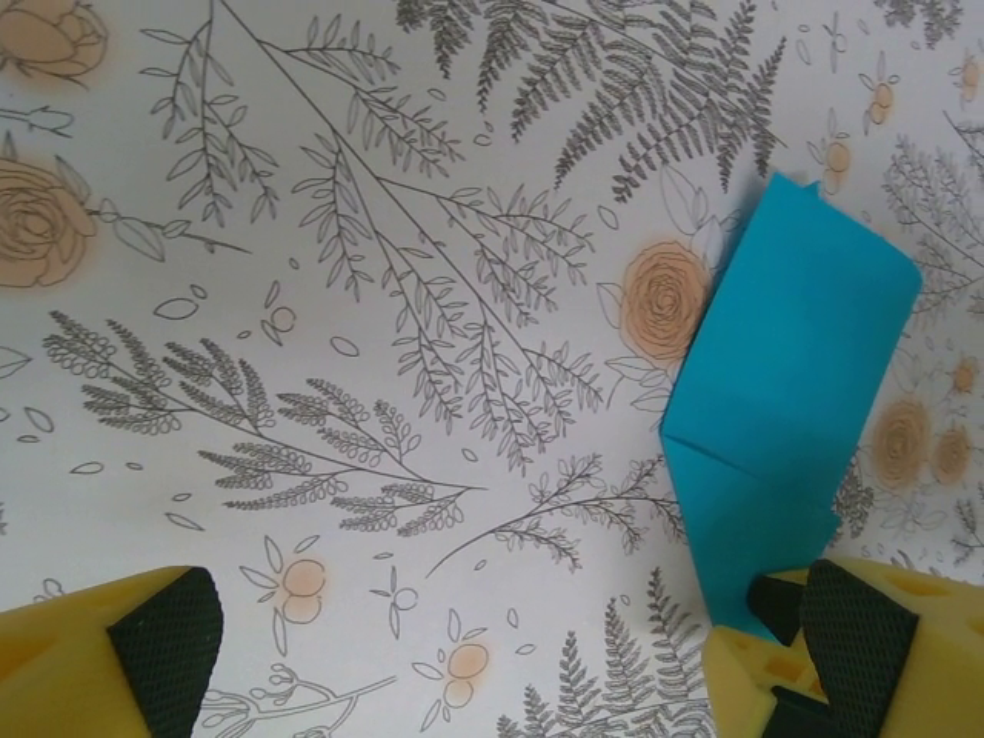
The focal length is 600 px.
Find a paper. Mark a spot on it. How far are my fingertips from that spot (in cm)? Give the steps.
Where the fingertips would meet: at (508, 589), depth ≈ 9.4 cm
Paper: at (784, 400), depth ≈ 22.5 cm
Ahead = object depth − fingertip depth = 22.5 − 9.4 = 13.1 cm
Right of the fingertips ≈ 10.7 cm
Down from the fingertips ≈ -2.3 cm
Straight-line distance = √(ahead² + right² + down²) = √(13.1² + 10.7² + (-2.3)²) = 17.1 cm
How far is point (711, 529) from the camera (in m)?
0.216
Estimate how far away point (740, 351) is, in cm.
21.4
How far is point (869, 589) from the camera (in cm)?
7.7
